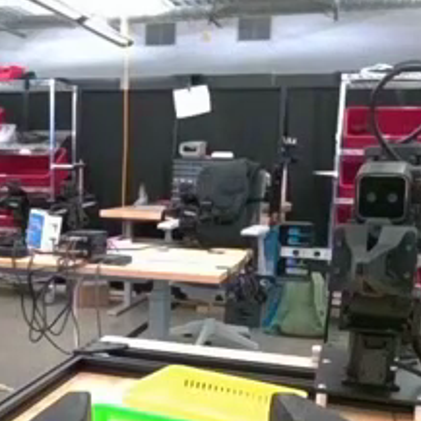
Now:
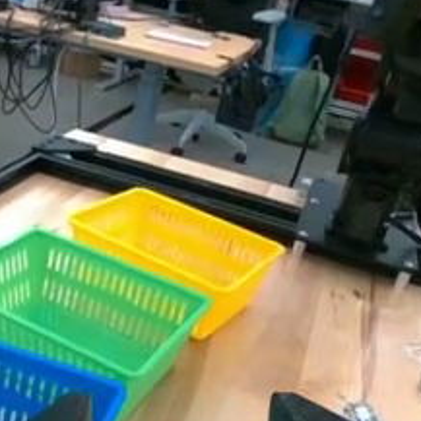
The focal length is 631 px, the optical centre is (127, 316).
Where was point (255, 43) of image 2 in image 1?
[247, 253]
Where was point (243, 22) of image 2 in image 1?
[233, 238]
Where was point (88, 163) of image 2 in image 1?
[124, 358]
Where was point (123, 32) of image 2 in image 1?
[130, 259]
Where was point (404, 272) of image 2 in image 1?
[419, 406]
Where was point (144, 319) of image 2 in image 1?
out of view
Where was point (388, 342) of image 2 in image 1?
out of view
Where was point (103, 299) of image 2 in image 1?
out of view
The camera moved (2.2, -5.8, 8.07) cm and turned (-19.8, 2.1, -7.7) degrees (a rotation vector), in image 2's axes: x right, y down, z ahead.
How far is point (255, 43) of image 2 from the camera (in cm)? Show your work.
In image 1: (247, 253)
Lens distortion: small
Corrected for the turn = (247, 253) rotated by (19.8, -2.1, 7.7) degrees = (257, 35)
Shift in y = 35 − 43 = -8 px, too small to triangulate
Estimated depth ≈ 216.6 cm
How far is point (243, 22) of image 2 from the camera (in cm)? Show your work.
In image 1: (233, 238)
Lens distortion: small
Corrected for the turn = (233, 238) rotated by (19.8, -2.1, 7.7) degrees = (245, 14)
Shift in y = 14 − 22 = -8 px, too small to triangulate
Estimated depth ≈ 276.0 cm
